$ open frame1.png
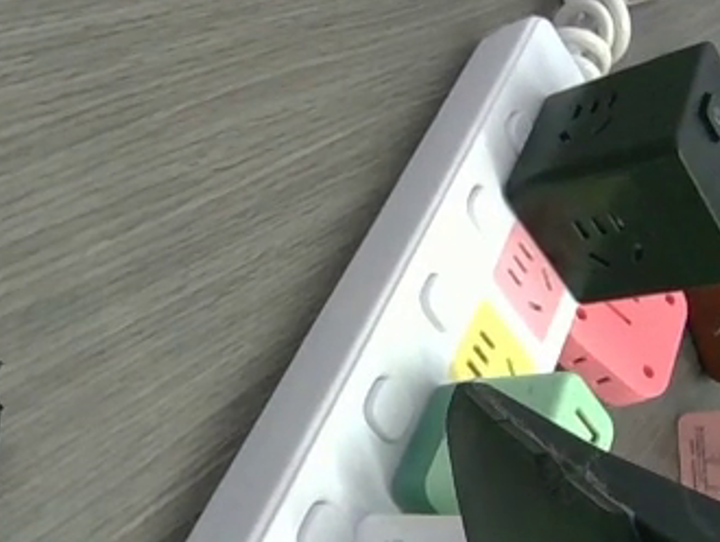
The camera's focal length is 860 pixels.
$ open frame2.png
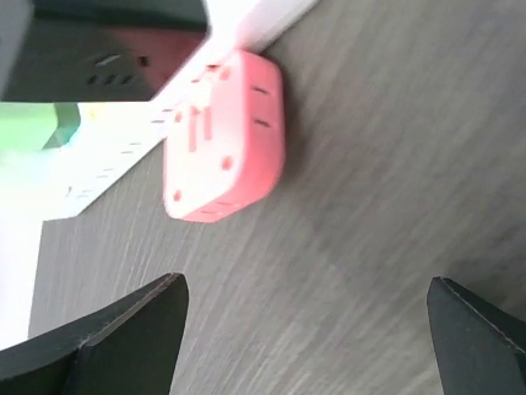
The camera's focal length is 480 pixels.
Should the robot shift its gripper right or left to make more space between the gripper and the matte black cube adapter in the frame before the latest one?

left

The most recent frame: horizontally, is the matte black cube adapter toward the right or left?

left

